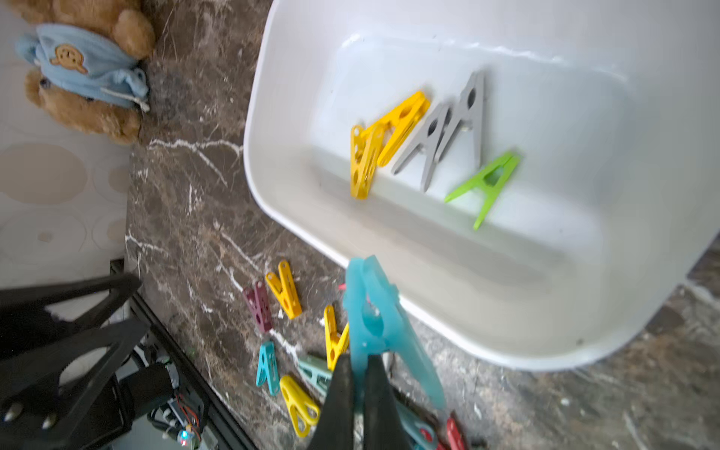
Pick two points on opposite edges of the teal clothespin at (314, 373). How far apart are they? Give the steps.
True size ≈ 2.9 cm
Edge pixels: (307, 382), (325, 361)
Apparent size = √((325 - 307)² + (382 - 361)²) = 28 px
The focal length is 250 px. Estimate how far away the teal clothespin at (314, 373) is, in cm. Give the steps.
Depth = focal length · true size / apparent size = 250 · 2.9 / 28 = 25.9 cm
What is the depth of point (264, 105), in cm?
19.5
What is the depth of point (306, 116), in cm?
23.0
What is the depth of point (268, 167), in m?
0.21
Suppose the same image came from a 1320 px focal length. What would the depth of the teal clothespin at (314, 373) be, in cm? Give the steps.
Depth = focal length · true size / apparent size = 1320 · 2.9 / 28 = 136.7 cm
